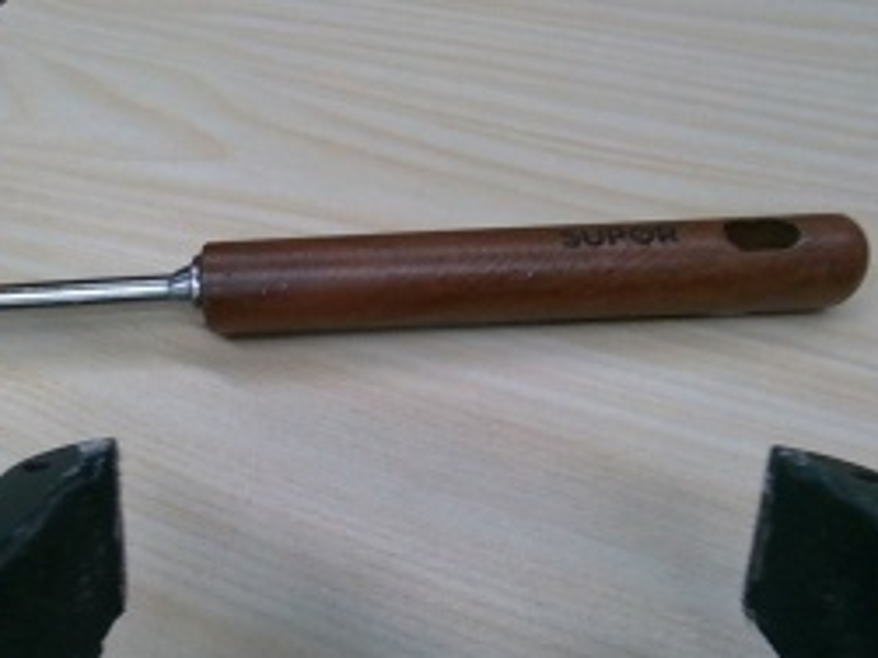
**To get to the brown wooden handle in this view, which way must the thin metal shank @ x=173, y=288 slide, left or right?**
Right

**Does the brown wooden handle measure narrower than 0.04m?**
Yep

